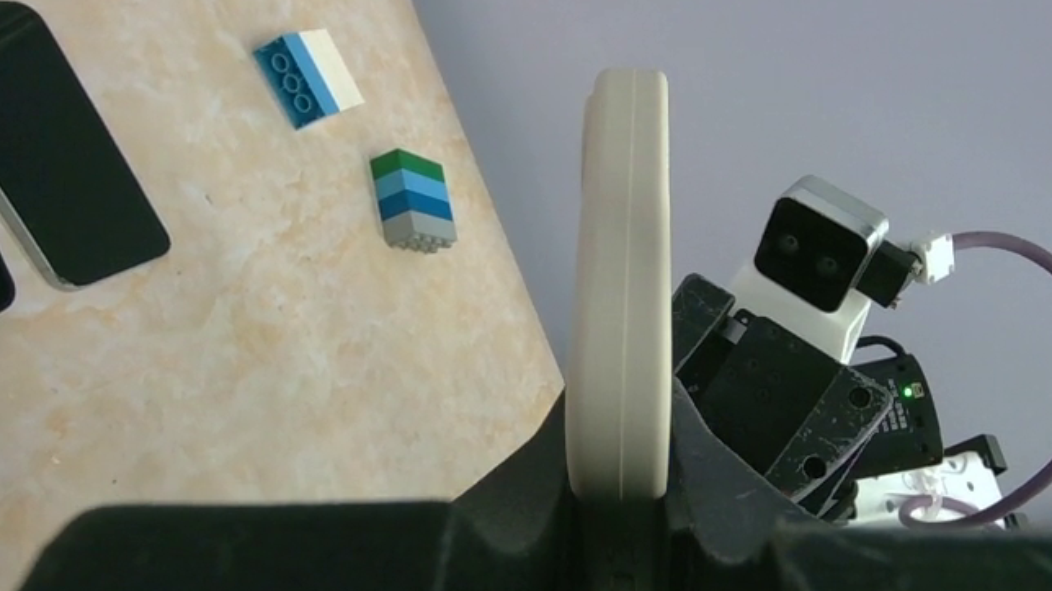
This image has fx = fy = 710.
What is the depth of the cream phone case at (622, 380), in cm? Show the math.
Physical size ~ 1.3 cm
Edge pixels: (567, 380), (670, 380)
Apparent size = 670 - 567 = 103 px
Depth = focal length * physical size / apparent size = 710 * 1.3 / 103 = 9.0 cm
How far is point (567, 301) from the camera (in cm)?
85.5
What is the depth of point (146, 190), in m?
0.413
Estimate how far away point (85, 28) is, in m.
0.406
